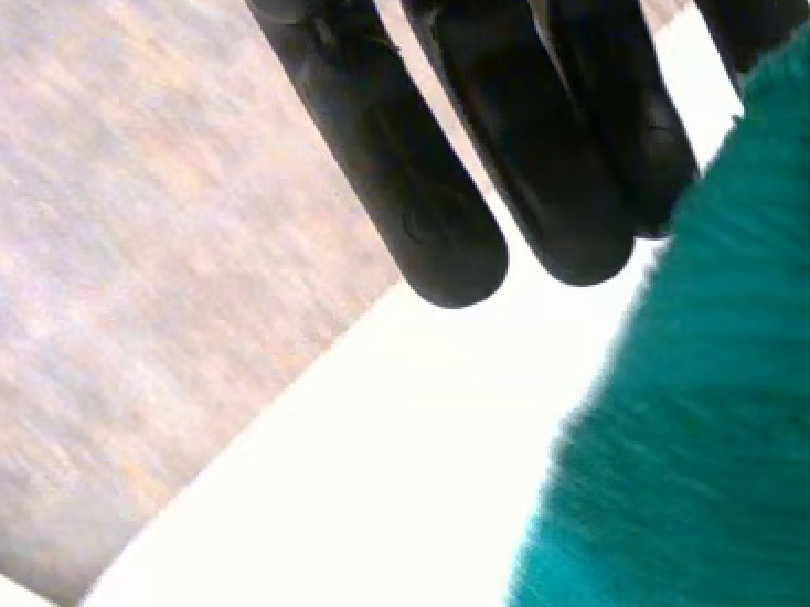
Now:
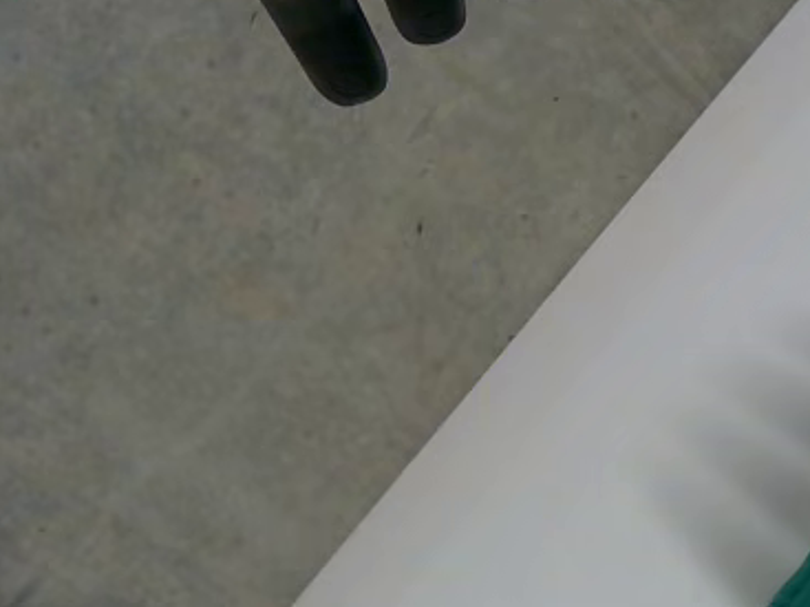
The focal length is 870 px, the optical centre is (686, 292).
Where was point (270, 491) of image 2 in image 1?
[175, 369]
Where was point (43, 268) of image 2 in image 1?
out of view
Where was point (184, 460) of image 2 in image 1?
[83, 326]
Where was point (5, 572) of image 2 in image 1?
out of view
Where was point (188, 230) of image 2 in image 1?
[108, 81]
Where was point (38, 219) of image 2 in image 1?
out of view
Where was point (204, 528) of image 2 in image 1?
[99, 401]
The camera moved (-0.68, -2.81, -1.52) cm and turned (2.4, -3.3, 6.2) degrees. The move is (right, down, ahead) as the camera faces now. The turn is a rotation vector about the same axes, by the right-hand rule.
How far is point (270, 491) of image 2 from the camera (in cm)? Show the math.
Same point in image 1: (175, 369)
Lens distortion: small
With the camera's turn undone = (175, 369) rotated by (-2.4, 3.3, -6.2) degrees = (250, 454)
Disparity in y = 454 − 491 = -37 px
Pixels from centre = 454 − 292 = 162 px
Depth = (focal length × move down − pixels from centre × move ahead) ÷ disparity = (870 × (-2.81) − 162 × (-1.52)) ÷ (-37) = (-2444.7 − (-246.24)) ÷ (-37) = -2198.46 ÷ (-37) = 59.4 cm
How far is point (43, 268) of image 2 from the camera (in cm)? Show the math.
Same point in image 1: out of view, so can't triangulate
Depth by eye ≈ 51.8 cm
